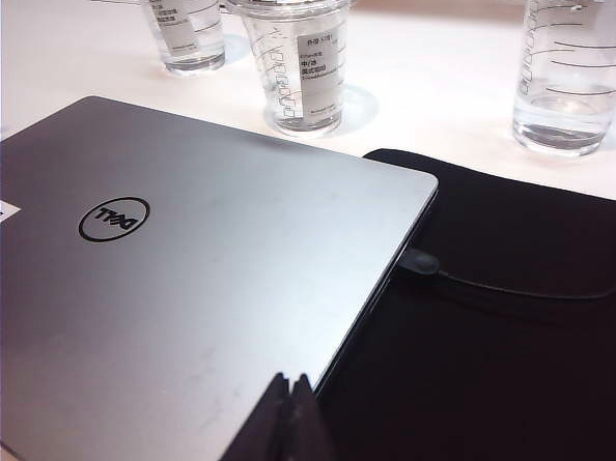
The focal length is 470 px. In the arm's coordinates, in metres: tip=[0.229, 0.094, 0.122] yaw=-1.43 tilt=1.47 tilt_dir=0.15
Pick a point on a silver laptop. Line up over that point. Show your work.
Silver laptop: at (188, 276)
Where the gripper would land: below the picture
Gap right in the picture ~ -0.071 m
Gap up in the picture ~ 0.113 m
Picture right, in the arm's axes = (cos(yaw), sin(yaw)) = (cos(-1.43), sin(-1.43)) = (0.140, -0.990)
Picture up, in the arm's axes = (-sin(yaw), cos(yaw)) = (0.990, 0.140)
Move = gap right * picture right + gap up * picture up = -0.071 * (0.140, -0.990) + 0.113 * (0.990, 0.140) = (0.102, 0.086) m
Target = tip + move = (0.229, 0.094) + (0.102, 0.086) = (0.331, 0.180) m
Length of the move = sqrt(0.102**2 + 0.086**2) = 0.133 m
Lined up to begin with (within 0.02 m)? 0.133 >= 0.02, so no
